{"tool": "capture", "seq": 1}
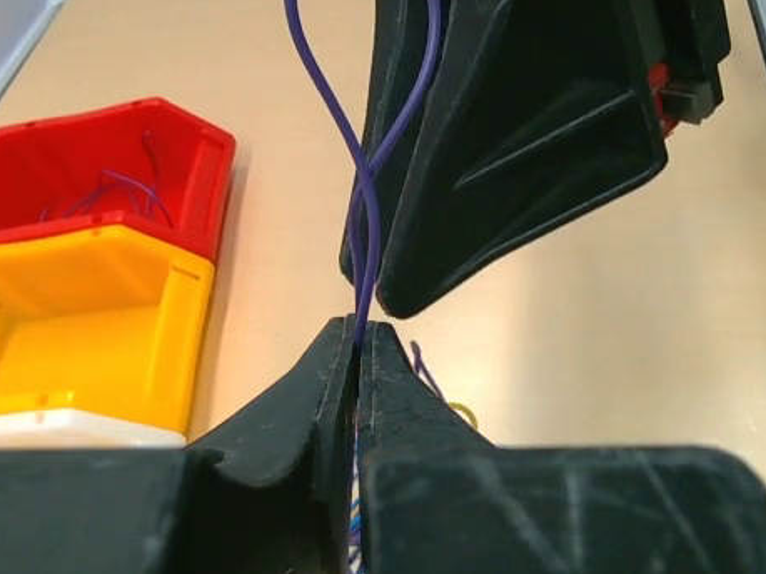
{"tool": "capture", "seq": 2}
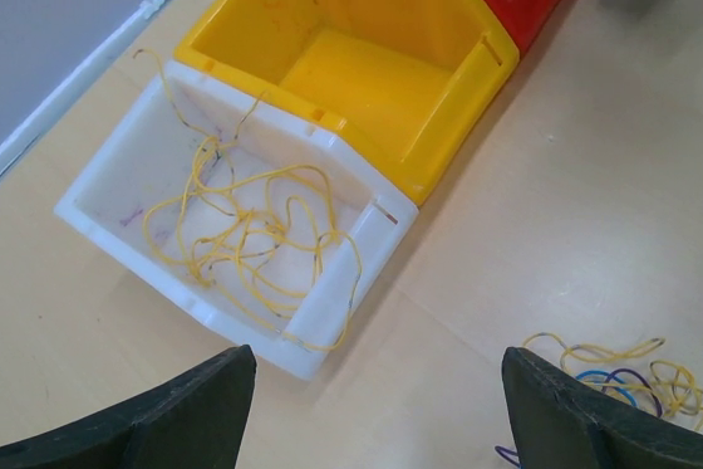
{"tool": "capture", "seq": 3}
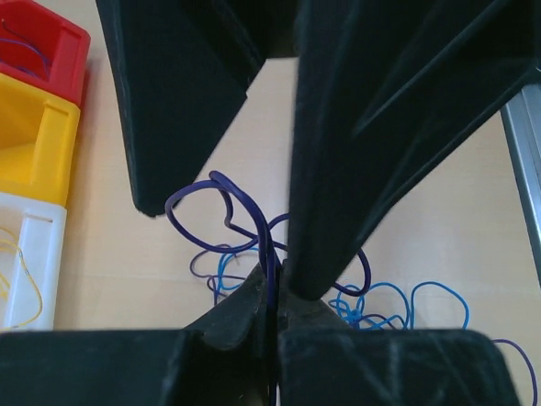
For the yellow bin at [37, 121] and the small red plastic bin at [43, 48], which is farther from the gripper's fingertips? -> the small red plastic bin
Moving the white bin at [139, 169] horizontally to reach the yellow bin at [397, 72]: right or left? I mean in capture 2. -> right
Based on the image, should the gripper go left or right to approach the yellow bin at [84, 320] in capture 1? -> left
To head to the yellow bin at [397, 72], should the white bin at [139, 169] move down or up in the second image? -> up
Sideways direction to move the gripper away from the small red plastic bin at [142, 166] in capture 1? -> right
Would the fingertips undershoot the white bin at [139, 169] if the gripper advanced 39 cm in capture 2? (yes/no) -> no
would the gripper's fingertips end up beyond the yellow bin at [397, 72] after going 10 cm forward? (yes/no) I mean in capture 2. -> no
